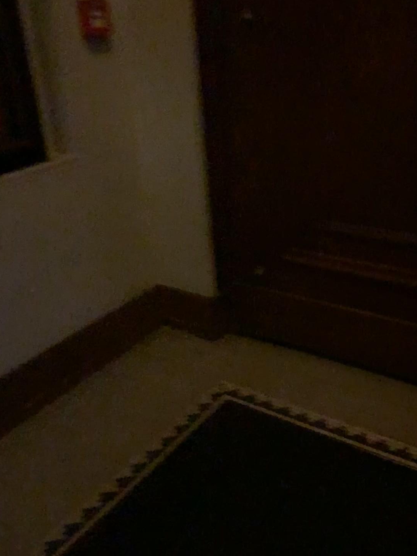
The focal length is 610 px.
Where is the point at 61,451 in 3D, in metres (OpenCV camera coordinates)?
(-0.55, 0.65, 2.32)

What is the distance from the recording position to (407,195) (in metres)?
2.25

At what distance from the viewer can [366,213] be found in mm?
2383

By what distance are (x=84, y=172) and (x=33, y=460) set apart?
1.18m

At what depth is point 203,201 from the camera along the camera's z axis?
2753 mm

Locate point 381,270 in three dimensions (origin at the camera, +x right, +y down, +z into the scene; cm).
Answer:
(69, -3, 242)

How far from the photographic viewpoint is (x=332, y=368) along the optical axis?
2.66m

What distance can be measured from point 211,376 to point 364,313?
0.71m

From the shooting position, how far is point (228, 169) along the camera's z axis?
106 inches

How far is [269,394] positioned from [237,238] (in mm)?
723

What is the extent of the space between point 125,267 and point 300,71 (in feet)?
4.05

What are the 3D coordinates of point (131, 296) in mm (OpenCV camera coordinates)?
(-380, 90, 3009)

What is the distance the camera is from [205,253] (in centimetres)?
288

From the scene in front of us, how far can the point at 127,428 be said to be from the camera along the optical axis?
2420mm

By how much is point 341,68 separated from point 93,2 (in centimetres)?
104

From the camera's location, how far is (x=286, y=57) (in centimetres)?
231

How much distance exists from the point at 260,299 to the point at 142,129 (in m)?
0.95

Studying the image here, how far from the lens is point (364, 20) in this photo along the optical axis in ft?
6.85
